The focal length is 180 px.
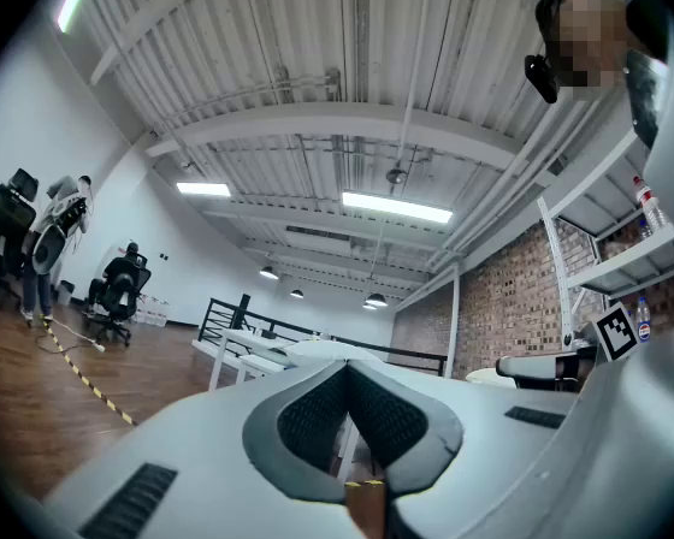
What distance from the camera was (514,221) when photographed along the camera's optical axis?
5.319 feet

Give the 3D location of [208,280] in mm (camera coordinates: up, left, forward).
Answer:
(-329, 3501, 4466)

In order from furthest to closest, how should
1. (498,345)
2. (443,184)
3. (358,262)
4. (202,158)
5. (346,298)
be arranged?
1. (346,298)
2. (358,262)
3. (202,158)
4. (443,184)
5. (498,345)

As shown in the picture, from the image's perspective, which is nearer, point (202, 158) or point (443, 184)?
point (443, 184)

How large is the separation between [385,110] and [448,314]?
3.38 m

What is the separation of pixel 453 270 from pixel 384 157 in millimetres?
2498

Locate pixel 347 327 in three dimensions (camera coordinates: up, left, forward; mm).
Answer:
(-1942, -325, 5877)

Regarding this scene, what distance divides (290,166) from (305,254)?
9.777ft

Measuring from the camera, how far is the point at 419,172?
194.4 cm

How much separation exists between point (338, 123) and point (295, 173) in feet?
4.50

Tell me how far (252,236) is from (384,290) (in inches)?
179.90

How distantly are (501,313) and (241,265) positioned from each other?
6.45 m

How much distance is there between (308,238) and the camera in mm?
3792

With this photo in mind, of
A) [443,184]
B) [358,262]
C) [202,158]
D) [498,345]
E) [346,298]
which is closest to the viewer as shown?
[498,345]

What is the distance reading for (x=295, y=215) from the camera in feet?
10.99

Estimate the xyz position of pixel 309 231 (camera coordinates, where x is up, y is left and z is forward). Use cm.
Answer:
(77.7, 56.0, 367.2)

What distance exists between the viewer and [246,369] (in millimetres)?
1031

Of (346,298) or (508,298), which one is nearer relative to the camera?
(508,298)

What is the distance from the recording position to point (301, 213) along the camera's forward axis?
3351mm

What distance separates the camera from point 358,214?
3.12 meters

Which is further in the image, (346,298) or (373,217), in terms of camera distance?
(346,298)

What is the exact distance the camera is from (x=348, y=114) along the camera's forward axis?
49.84 inches

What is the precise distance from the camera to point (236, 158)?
7.898 feet
